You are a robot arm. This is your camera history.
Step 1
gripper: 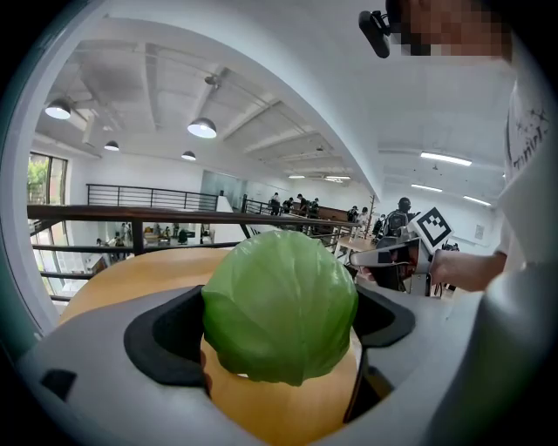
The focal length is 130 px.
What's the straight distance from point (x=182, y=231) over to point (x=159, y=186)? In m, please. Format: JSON {"result_m": 2.36}
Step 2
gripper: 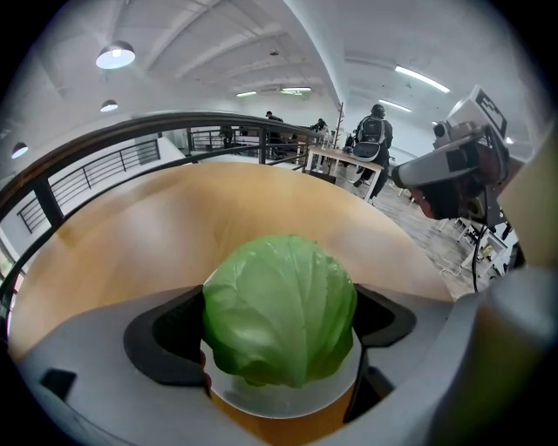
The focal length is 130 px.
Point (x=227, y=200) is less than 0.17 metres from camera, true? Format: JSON {"result": false}
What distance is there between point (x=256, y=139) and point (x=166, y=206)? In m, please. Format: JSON {"result_m": 4.64}
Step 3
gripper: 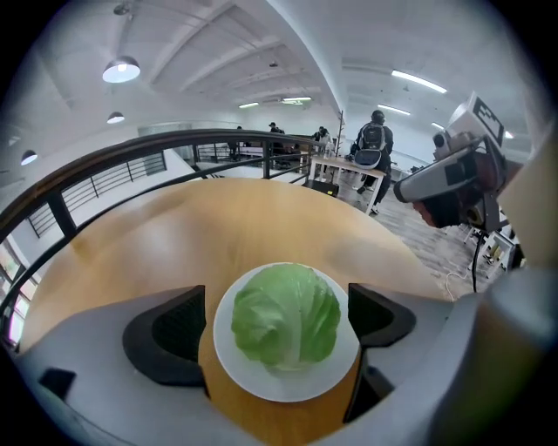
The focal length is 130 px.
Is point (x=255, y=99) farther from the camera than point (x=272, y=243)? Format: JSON {"result": true}
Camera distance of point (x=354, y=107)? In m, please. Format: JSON {"result_m": 4.13}
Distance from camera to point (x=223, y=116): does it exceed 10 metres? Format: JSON {"result": false}
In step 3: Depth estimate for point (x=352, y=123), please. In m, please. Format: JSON {"result_m": 4.52}
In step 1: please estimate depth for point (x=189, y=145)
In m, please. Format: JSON {"result_m": 4.49}
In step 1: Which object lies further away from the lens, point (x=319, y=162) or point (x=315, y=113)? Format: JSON {"result": "point (x=319, y=162)"}
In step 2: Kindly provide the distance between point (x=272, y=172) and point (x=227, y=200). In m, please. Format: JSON {"result_m": 0.21}
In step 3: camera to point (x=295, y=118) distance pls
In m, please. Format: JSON {"result_m": 5.01}
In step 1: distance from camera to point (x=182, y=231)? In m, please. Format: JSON {"result_m": 5.53}
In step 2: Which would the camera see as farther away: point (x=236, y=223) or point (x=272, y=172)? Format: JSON {"result": "point (x=272, y=172)"}
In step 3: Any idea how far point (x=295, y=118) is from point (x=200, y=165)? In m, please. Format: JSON {"result_m": 4.74}
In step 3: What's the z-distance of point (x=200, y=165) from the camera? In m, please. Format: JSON {"result_m": 5.04}
